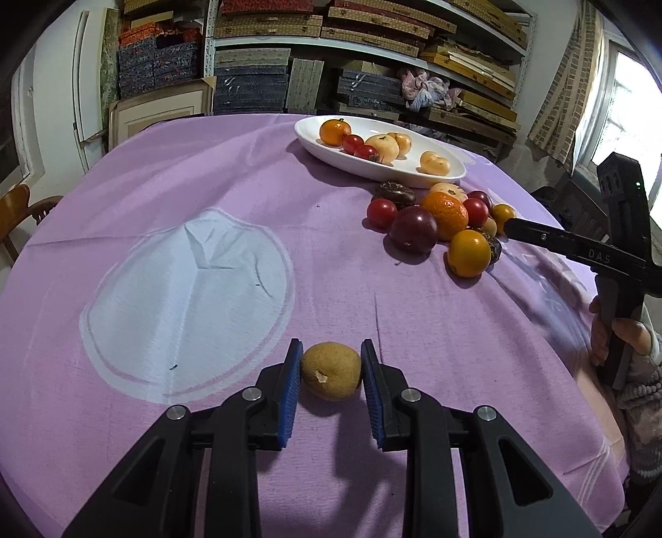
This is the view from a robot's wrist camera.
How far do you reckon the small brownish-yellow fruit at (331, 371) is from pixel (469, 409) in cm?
approx. 9.5 centimetres

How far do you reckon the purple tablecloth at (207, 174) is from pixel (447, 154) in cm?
approx. 36.2 centimetres

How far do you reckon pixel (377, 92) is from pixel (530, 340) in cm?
approx. 143.9 centimetres

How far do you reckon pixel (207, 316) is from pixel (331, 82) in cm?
approx. 151.8 centimetres

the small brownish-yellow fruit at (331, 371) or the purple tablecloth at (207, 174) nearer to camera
the small brownish-yellow fruit

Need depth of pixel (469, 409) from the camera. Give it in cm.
approx. 12.1 centimetres

